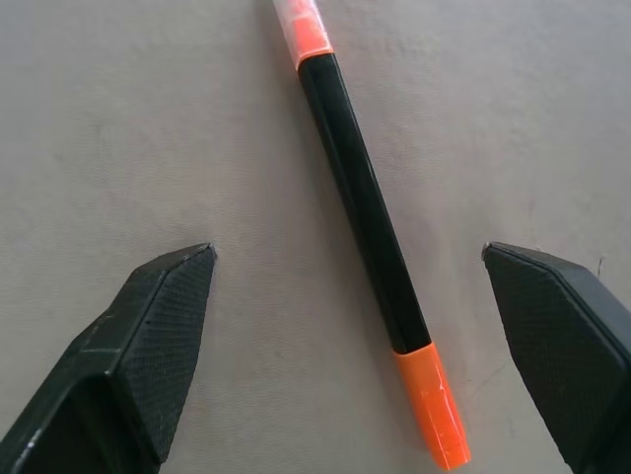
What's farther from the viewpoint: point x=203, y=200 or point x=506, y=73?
point x=506, y=73

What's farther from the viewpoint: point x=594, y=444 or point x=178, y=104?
point x=178, y=104

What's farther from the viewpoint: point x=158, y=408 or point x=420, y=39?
point x=420, y=39

